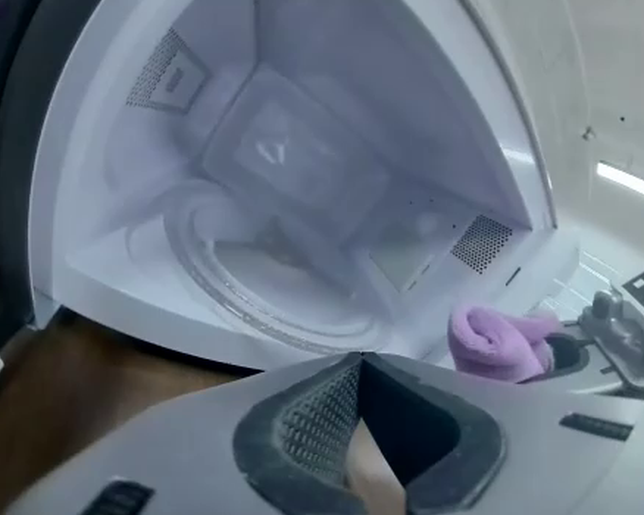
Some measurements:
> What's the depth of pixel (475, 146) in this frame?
Around 12.5 centimetres
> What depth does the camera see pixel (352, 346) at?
Around 17.7 centimetres
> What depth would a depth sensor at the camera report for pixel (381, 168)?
Around 34.6 centimetres
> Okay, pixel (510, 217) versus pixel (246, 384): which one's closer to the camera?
Pixel (246, 384)
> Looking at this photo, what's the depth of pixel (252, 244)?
Around 21.6 centimetres
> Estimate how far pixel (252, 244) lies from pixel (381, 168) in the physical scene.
Around 25.2 centimetres
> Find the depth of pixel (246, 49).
Around 17.6 centimetres
